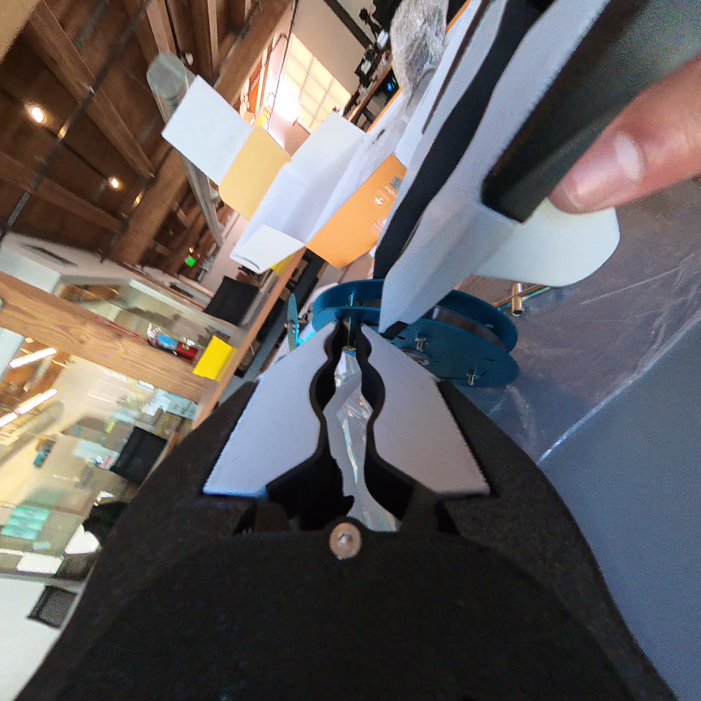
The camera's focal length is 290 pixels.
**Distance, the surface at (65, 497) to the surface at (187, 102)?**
4.953m

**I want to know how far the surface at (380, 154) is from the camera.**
0.493m

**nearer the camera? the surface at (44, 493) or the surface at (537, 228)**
the surface at (537, 228)

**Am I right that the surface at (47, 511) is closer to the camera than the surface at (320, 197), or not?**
no

